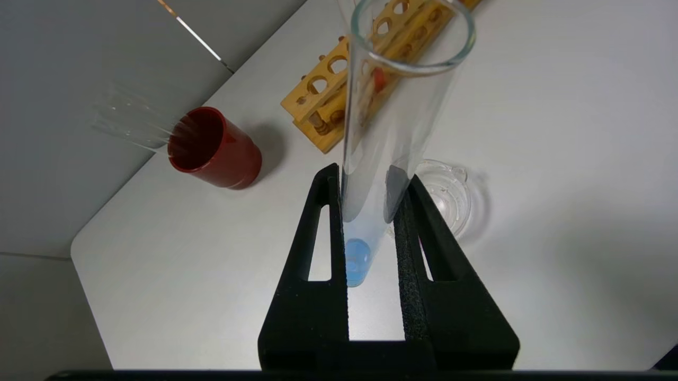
The dark red cup at (226, 167) has a width of 7.5 centimeters.
The estimate for the length of the dark red cup at (226, 167) is 11.1 centimeters.
Seen from the camera, the dark red cup at (226, 167) lies at a depth of 39.6 centimeters.
